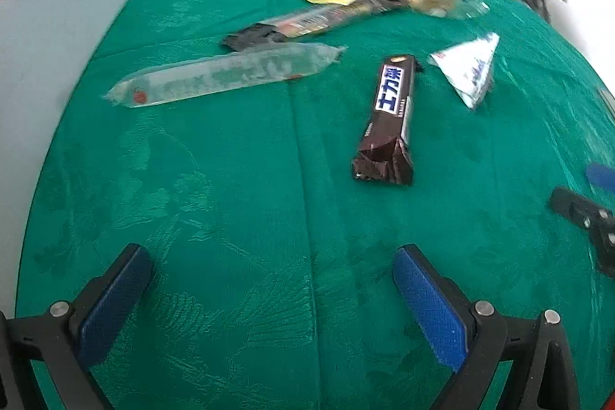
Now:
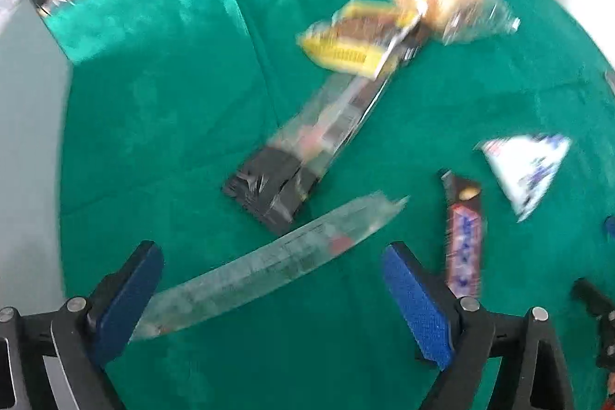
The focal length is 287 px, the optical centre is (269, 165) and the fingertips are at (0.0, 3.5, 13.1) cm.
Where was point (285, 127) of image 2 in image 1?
[272, 18]
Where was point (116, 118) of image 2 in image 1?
[157, 16]
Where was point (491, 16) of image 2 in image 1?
out of view
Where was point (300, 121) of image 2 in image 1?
[284, 16]
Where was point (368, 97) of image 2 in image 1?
[338, 14]
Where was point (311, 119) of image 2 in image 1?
[291, 16]
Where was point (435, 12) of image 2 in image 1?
out of view
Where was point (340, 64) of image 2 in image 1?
[324, 2]
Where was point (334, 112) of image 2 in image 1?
[309, 15]
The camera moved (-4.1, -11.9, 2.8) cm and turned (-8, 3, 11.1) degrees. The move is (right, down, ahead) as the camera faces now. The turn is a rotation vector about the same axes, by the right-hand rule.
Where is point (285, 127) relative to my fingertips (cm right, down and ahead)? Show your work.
Match in image 1: (272, 18)
Lens distortion: too large to triangulate
Estimated depth ≈ 16.0 cm
Right of the camera = (x - centre x) * depth / focal length = (285 - 269) * 16.0 / 287 = 0.9 cm
Down from the camera = (y - centre y) * depth / focal length = (127 - 165) * 16.0 / 287 = -2.1 cm
Offset = (right, down, depth) - fingertips = (0.9, -2.1, 16.0) - (0.0, 3.5, 13.1) = (0.9, -5.6, 2.9) cm
Between the fingers? no
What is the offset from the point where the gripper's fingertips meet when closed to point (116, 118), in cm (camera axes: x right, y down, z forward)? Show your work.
Match in image 1: (157, 16)
Lens distortion: too large to triangulate
Estimated depth ≈ 18.4 cm
Right of the camera ≈ -11.0 cm
Down from the camera ≈ -3.4 cm
Offset = (right, down, depth) - fingertips = (-11.0, -3.4, 18.4) - (0.0, 3.5, 13.1) = (-11.0, -6.9, 5.3) cm
Between the fingers? no
